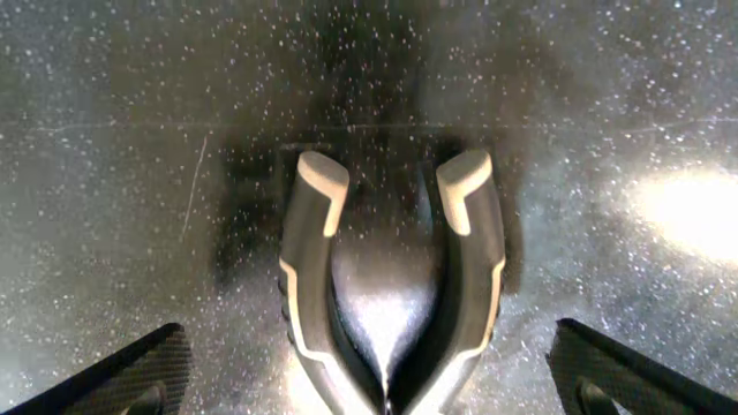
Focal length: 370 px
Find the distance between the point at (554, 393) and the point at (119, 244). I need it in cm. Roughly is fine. roughly 15 centimeters
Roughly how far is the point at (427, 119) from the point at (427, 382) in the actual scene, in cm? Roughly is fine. roughly 7 centimeters
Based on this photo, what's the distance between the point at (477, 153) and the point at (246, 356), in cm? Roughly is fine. roughly 9 centimeters
